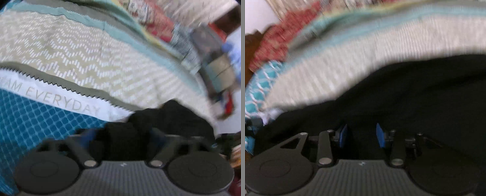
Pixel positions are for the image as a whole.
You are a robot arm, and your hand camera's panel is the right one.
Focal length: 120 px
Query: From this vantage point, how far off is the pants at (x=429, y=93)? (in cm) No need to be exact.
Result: 14
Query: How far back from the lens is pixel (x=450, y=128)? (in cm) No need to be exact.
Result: 10
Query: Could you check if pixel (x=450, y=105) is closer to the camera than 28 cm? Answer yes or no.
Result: Yes.
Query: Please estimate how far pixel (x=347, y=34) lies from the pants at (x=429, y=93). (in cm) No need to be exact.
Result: 39
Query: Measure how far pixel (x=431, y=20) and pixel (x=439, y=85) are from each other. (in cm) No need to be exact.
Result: 24
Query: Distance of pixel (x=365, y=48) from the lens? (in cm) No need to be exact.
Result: 30
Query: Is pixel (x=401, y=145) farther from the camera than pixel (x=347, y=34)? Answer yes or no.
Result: No.
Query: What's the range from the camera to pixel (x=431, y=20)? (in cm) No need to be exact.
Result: 25
